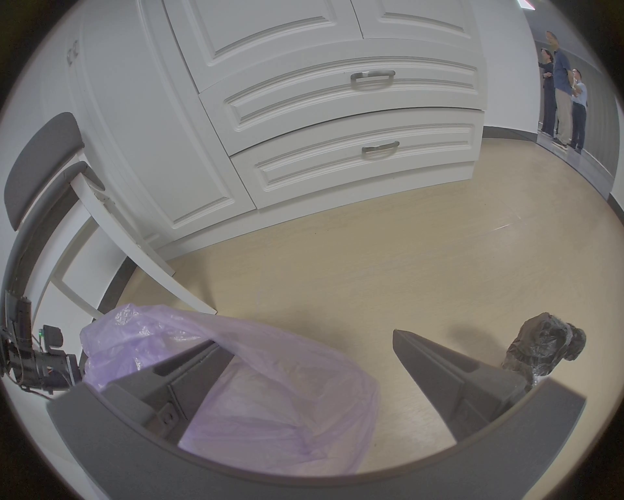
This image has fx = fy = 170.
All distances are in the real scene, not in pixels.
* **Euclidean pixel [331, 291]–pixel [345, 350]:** 5 inches
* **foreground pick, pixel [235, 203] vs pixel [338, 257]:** pixel [338, 257]
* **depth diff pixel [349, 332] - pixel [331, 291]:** -3 inches
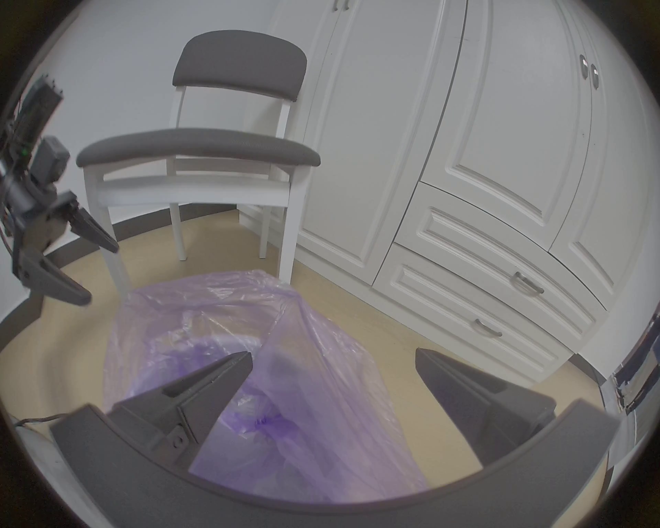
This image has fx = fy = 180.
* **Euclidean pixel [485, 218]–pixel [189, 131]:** 23 inches
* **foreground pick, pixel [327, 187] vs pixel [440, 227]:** pixel [440, 227]
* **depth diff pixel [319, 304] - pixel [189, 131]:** 18 inches
